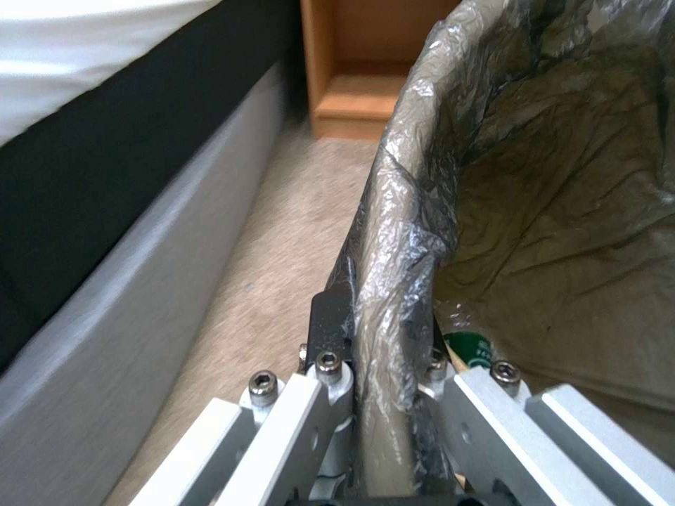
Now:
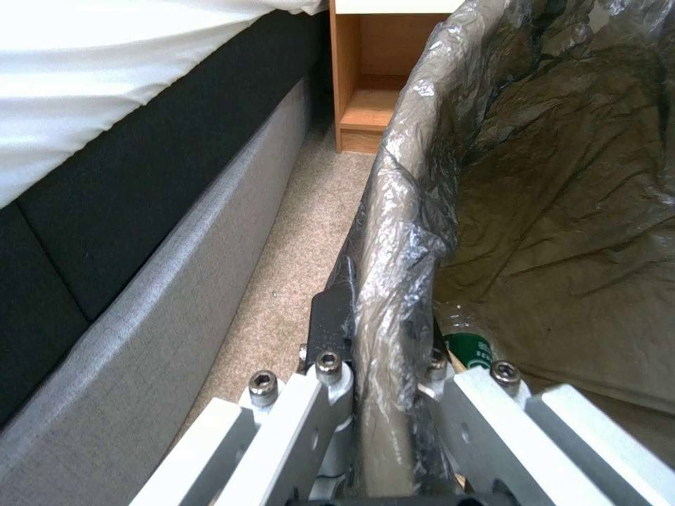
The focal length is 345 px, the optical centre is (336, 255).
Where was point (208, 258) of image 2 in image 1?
[175, 251]
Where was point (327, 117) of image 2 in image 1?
[303, 103]
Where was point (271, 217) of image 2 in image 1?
[246, 207]
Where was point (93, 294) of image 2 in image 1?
[42, 294]
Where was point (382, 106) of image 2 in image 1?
[361, 91]
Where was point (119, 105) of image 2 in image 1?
[66, 87]
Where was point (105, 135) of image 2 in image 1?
[49, 119]
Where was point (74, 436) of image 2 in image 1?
[22, 448]
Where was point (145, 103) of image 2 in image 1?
[96, 85]
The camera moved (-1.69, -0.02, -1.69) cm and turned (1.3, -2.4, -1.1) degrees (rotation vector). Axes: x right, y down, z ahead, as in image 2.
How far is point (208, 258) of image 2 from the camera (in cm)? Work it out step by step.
Same point in image 1: (175, 251)
Lens distortion: small
Corrected for the turn = (175, 251) rotated by (-1.3, 2.4, 1.1) degrees = (192, 256)
Shift in x = 192 - 208 = -16 px
Pixels from centre = 192 - 336 = -144 px
Depth = (focal length * move right - pixels from centre * move ahead) / shift = (345 * (-1.69) - (-144) * (-1.69)) / (-16) = (-583.05 - 243.36) / (-16) = -826.41 / (-16) = 51.7 cm
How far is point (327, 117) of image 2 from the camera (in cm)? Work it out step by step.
Same point in image 1: (303, 103)
Lens distortion: small, but non-square pixels can throw off triangulation
Depth by eye ≈ 105.0 cm
